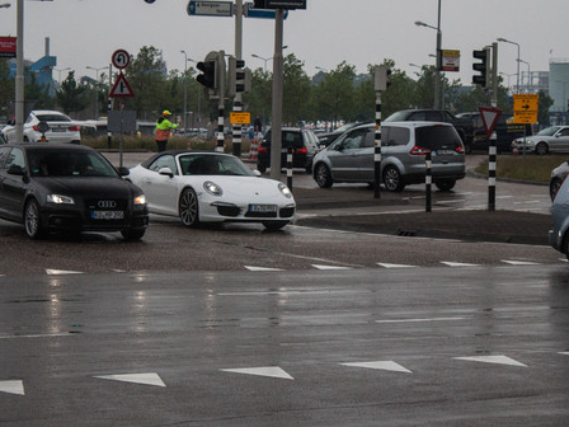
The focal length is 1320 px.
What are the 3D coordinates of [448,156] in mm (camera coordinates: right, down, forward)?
(4520, -1553, 36297)

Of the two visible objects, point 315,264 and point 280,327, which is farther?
point 315,264

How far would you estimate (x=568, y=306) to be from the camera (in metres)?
13.6

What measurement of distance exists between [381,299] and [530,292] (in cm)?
197

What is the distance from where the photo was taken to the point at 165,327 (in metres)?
11.6

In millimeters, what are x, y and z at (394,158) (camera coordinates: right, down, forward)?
(3032, -1525, 36459)

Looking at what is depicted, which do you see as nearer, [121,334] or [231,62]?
[121,334]

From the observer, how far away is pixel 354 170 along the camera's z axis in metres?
37.2

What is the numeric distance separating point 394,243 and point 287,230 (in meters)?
3.22

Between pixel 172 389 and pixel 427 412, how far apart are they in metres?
1.71

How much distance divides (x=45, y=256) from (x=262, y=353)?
8.84 metres

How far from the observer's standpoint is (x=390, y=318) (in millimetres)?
12394

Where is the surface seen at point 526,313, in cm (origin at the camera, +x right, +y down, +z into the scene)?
(238, 98, 1297)

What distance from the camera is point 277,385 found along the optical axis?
28.8ft

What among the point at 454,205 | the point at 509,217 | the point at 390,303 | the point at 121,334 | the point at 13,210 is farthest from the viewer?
the point at 454,205

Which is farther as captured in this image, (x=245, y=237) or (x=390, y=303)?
(x=245, y=237)

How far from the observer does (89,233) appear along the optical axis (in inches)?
906

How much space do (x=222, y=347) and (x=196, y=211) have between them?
43.5 ft

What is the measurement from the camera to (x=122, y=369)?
9332 millimetres

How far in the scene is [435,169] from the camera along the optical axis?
35986 millimetres

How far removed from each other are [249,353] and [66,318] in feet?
8.47

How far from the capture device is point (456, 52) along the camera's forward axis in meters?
74.4

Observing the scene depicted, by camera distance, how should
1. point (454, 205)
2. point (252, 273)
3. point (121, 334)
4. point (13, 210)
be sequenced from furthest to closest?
1. point (454, 205)
2. point (13, 210)
3. point (252, 273)
4. point (121, 334)
